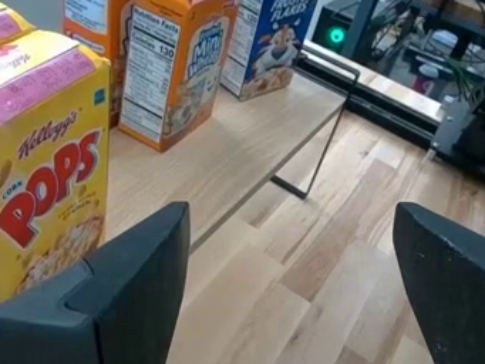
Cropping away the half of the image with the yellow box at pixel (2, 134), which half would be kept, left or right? right
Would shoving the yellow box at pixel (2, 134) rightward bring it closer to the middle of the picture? yes
